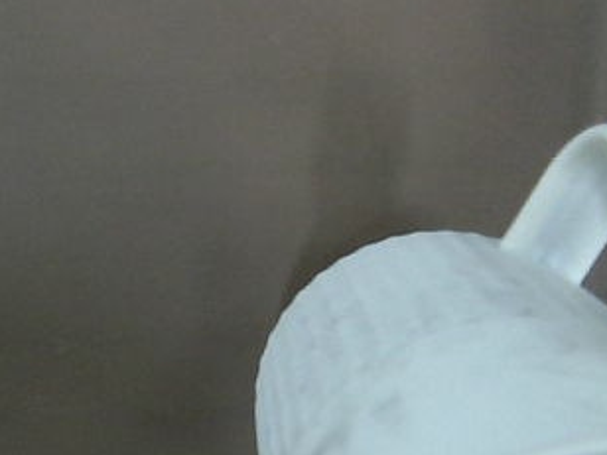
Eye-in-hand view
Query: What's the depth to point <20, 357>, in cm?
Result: 22.3 centimeters.
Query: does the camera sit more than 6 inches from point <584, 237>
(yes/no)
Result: Yes.
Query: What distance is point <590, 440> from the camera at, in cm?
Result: 12.7 centimeters.
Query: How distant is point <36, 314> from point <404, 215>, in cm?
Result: 9.4 centimeters.
